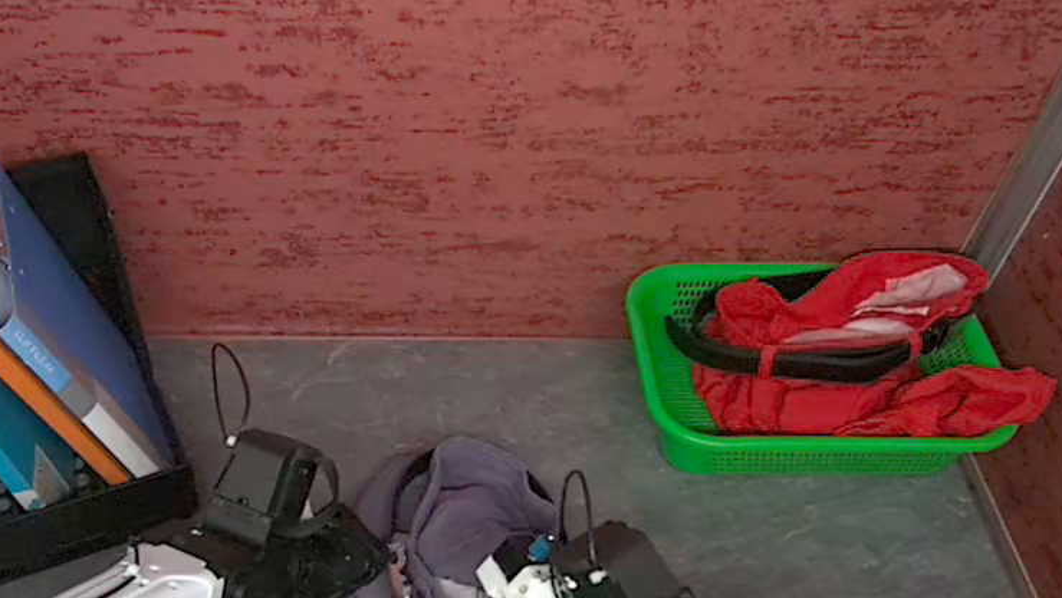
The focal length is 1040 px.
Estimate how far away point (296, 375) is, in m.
1.187
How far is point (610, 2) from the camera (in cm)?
93.9
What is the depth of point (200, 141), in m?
1.055
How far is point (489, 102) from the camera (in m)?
1.019
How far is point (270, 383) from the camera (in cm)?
119.9
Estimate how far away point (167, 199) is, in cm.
111.7
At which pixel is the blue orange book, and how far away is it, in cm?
(38, 335), 84.4 cm
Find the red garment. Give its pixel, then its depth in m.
(736, 311), 1.193 m
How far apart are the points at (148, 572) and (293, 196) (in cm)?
59.0
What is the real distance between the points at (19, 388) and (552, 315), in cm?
62.9
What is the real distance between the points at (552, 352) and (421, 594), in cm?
40.2
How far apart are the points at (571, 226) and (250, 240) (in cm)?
35.2
